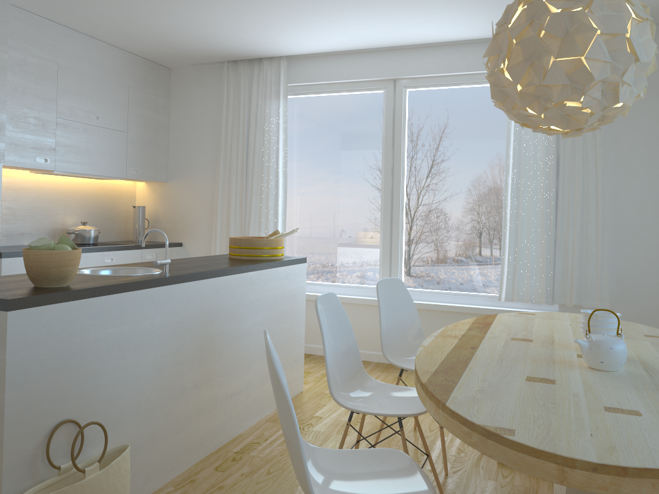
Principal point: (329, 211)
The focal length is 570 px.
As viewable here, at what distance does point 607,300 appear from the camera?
4205mm

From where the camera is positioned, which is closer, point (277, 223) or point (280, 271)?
point (280, 271)

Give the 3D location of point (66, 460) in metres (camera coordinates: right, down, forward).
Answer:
(-0.95, 0.91, 2.07)

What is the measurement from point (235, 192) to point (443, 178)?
76.3 inches

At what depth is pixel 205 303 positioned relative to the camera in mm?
2880

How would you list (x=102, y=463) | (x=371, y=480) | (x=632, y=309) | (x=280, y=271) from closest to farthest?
(x=371, y=480) < (x=102, y=463) < (x=280, y=271) < (x=632, y=309)

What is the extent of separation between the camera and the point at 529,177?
4.41 meters

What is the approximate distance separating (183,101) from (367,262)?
246 centimetres

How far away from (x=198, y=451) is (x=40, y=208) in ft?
9.55

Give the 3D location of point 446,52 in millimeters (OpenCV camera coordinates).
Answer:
(976, -1326, 4758)

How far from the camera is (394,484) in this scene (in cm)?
168

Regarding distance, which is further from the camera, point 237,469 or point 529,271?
point 529,271

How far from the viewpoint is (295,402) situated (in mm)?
3784

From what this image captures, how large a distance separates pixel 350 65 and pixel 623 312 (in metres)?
2.98

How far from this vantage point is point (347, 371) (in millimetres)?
2571

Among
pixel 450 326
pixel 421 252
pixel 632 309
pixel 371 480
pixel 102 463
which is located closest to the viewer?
pixel 371 480

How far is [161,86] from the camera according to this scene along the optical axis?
5.64 meters

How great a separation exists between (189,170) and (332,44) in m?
1.93

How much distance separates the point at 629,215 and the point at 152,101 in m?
4.29

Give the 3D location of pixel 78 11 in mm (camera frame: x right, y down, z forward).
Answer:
(-1842, -1464, 4185)

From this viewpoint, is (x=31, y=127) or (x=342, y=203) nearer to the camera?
(x=31, y=127)

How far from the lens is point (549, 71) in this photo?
2.05m

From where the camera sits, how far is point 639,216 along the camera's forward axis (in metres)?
4.22
